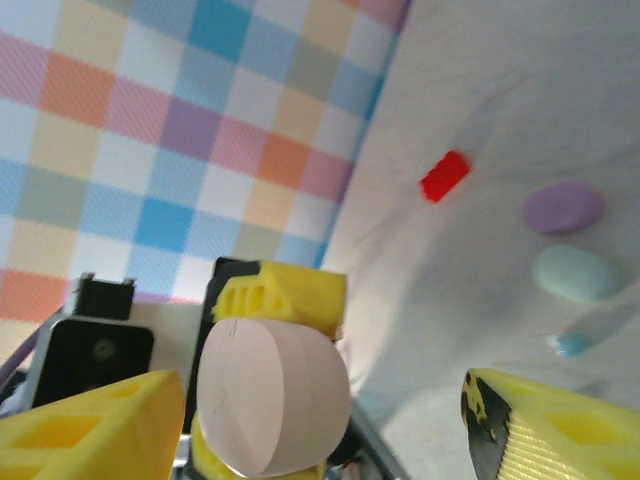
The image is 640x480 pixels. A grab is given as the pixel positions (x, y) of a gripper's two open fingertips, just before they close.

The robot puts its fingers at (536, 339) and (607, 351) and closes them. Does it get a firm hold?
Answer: Yes

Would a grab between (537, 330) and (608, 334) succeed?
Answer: No

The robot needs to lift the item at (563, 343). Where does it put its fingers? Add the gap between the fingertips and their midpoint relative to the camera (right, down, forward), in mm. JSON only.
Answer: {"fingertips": [[558, 358], [582, 331]], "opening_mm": 30, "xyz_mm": [211, 86, 323]}

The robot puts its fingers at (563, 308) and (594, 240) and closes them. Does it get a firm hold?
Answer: Yes

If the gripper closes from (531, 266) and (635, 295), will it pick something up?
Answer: Yes

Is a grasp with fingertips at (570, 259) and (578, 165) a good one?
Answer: No

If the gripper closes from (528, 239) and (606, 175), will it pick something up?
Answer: Yes

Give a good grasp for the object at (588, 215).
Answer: [[525, 228], [615, 194]]

